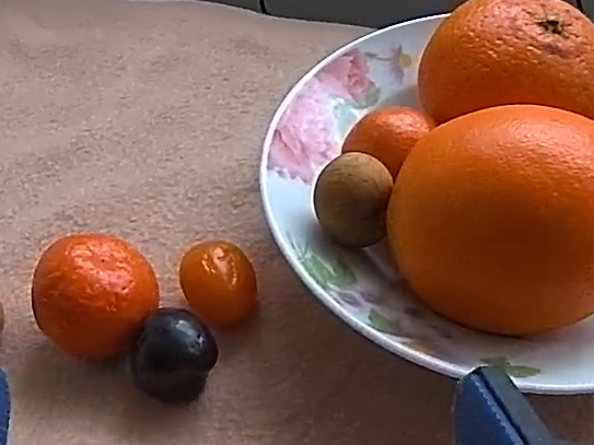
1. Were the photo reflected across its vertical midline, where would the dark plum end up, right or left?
right
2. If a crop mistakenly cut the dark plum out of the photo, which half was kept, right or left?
right
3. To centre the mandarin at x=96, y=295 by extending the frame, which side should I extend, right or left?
left
